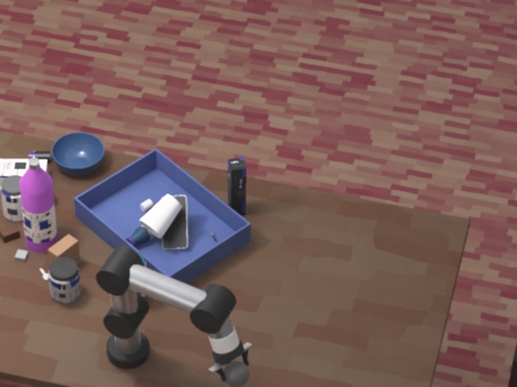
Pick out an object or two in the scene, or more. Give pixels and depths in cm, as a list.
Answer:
- bottle (38, 208): 509.5 cm
- battery (40, 156): 544.6 cm

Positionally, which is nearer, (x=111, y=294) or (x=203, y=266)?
(x=111, y=294)

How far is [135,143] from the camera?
675.5cm

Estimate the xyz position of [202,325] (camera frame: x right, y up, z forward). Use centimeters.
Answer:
(-14.0, -32.9, 471.9)

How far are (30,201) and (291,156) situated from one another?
5.932ft

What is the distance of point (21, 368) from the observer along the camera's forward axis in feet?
16.186

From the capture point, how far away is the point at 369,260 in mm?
5221

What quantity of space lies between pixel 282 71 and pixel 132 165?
5.809 feet

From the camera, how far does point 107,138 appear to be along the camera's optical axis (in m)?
6.773

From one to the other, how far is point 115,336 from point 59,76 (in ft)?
7.441

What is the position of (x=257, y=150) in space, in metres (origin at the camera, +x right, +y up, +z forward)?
(-0.004, 0.154, 6.743)

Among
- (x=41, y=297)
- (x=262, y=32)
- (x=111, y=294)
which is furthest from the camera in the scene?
(x=262, y=32)

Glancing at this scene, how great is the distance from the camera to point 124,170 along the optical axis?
5.355 m

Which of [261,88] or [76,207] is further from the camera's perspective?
[261,88]

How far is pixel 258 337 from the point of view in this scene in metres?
5.020

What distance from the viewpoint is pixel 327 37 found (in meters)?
7.181

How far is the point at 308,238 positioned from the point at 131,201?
0.518 metres

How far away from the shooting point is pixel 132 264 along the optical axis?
4730mm
